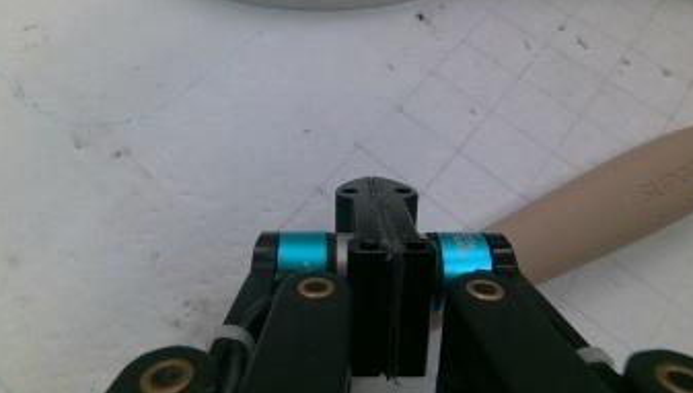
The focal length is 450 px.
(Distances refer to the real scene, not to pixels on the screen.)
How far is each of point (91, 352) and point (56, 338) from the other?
0.010 meters

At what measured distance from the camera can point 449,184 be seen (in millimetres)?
136

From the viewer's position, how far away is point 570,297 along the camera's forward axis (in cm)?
12.4

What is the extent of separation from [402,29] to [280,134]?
0.201 feet

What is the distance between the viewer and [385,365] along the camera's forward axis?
77mm

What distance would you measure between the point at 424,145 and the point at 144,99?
91 mm

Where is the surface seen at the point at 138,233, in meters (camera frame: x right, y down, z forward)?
(-0.058, 0.010, 0.123)

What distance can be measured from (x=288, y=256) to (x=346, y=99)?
3.24 inches

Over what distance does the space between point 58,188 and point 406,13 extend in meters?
0.130

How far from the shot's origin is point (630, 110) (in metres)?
0.153

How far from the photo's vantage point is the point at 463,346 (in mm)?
63

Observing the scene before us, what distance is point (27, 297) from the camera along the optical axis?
0.373 ft

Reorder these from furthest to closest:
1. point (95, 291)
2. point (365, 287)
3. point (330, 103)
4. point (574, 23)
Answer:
point (574, 23), point (330, 103), point (95, 291), point (365, 287)

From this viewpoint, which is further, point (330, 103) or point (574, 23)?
point (574, 23)

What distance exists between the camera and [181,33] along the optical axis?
0.154 meters

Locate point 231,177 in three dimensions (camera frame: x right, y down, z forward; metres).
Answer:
(-0.034, -0.006, 0.132)

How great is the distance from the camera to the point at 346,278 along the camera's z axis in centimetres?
7.4

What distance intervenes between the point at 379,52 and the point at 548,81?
59 millimetres

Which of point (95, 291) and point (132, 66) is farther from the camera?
point (132, 66)

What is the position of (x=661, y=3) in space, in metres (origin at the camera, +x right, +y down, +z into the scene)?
(0.122, -0.075, 0.176)

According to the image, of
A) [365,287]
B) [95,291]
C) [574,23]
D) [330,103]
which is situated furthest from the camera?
[574,23]

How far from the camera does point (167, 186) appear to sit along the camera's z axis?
0.130 metres

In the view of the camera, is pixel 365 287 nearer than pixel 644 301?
Yes
